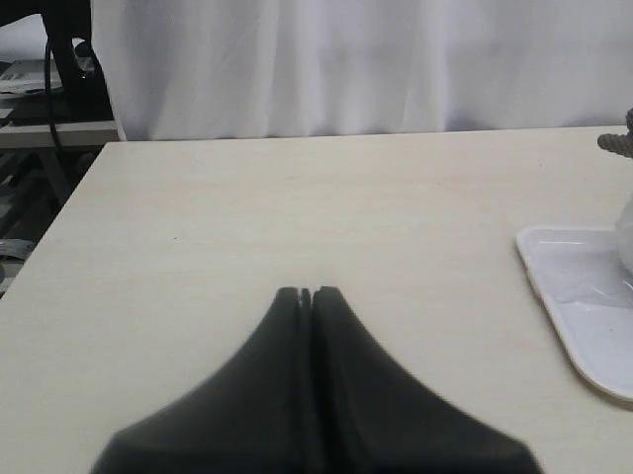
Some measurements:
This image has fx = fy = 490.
* **sensor-to-pixel [594, 20] distance (cm):** 63.6
* **3D dist pixel [44, 441] to pixel [79, 295] (cm):** 13.9
* **farther target (pixel [79, 295], pixel [44, 441]):** pixel [79, 295]
* **depth order pixel [146, 171] vs pixel [494, 412] - farther:** pixel [146, 171]
* **distance camera to pixel [558, 384] (cm):** 33.2
* **viewer distance to pixel [346, 407] (cm):** 6.6
